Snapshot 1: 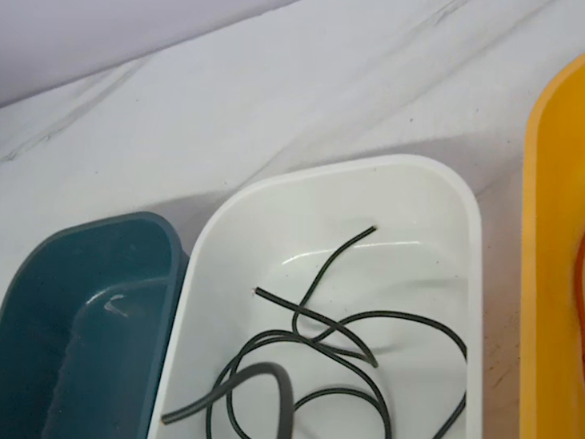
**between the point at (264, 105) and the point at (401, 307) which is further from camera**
the point at (264, 105)

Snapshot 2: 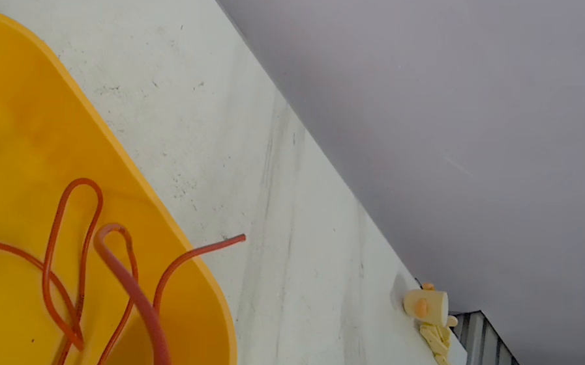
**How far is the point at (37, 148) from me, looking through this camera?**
9.7 in

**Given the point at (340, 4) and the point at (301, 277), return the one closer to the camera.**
the point at (301, 277)

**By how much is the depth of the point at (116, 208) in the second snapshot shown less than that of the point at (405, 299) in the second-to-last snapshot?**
2.6 in

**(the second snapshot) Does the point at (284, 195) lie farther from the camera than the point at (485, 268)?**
nope

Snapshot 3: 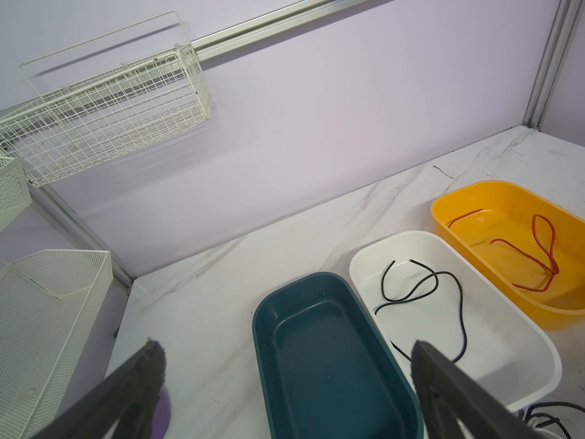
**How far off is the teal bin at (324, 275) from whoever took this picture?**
16.3 in

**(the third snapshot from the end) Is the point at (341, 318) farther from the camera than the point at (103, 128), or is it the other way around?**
the point at (103, 128)

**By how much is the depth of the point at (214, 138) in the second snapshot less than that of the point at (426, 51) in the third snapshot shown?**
5.7 in

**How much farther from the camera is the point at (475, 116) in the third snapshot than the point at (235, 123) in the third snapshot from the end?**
7.4 in

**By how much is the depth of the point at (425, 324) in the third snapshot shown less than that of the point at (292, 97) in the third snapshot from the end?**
3.0 in

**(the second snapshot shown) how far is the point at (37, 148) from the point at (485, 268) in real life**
21.0 in

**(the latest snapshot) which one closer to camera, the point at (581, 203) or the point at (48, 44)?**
the point at (48, 44)

